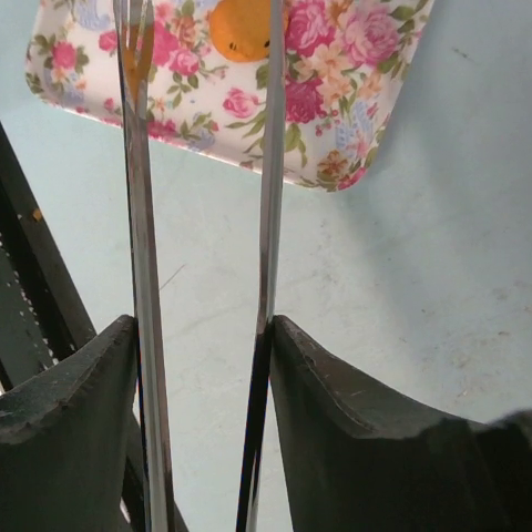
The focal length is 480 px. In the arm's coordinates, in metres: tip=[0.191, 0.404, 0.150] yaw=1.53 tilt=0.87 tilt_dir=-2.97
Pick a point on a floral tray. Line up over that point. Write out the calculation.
Floral tray: at (350, 38)
Spot straight below the gripper: (260, 286)
Error right in the picture ≈ 0.051 m
Error up in the picture ≈ 0.136 m
Picture right, in the arm's axes = (cos(yaw), sin(yaw)) = (cos(1.53), sin(1.53)) = (0.041, 0.999)
Picture up, in the arm's axes = (-sin(yaw), cos(yaw)) = (-0.999, 0.041)
Move = error right × picture right + error up × picture up = 0.051 × (0.041, 0.999) + 0.136 × (-0.999, 0.041) = (-0.134, 0.057) m
New position = tip + move = (0.191, 0.404) + (-0.134, 0.057) = (0.057, 0.461) m
Distance to move = √((-0.134)² + 0.057²) = 0.146 m
Already lined up (within 0.02 m)? 0.146 ≥ 0.02, so no
